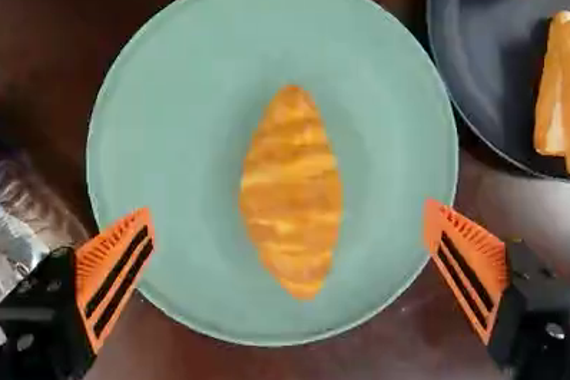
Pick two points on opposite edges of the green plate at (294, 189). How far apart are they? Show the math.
Physical size ≈ 25.6 cm
Endpoints: (175, 1), (373, 314)
Size in the image = √((373 - 175)² + (314 - 1)²) = 370 px
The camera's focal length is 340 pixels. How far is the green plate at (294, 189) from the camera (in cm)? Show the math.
Distance = focal length × physical size / size in the image = 340 × 25.6 / 370 = 23.5 cm
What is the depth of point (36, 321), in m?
0.102
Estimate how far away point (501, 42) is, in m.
0.270
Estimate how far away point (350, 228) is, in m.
0.252
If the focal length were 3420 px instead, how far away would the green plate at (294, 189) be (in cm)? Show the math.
Distance = focal length × physical size / size in the image = 3420 × 25.6 / 370 = 236.6 cm
